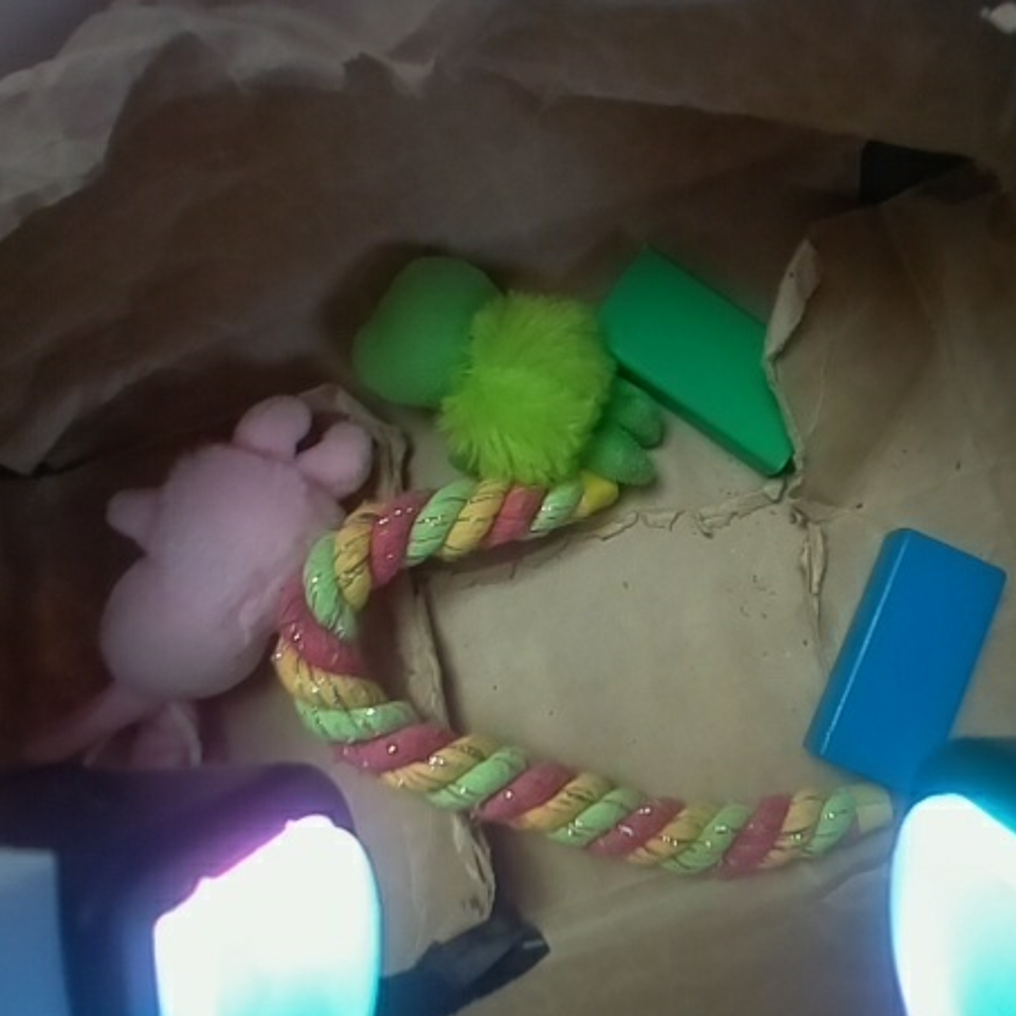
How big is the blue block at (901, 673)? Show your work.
Actual size ≈ 6.2 cm
Edge pixels: (861, 775), (952, 547)
Size in the image = √((952 - 861)² + (775 - 547)²) = 245 px
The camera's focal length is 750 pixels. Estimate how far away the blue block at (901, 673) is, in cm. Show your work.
Depth = focal length · actual size / size in the image = 750 · 6.2 / 245 = 19.0 cm
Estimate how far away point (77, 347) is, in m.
0.169
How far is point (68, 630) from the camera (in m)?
0.197
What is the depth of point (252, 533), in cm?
17.0
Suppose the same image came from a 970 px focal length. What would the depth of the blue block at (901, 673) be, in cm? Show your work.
Depth = focal length · actual size / size in the image = 970 · 6.2 / 245 = 24.5 cm
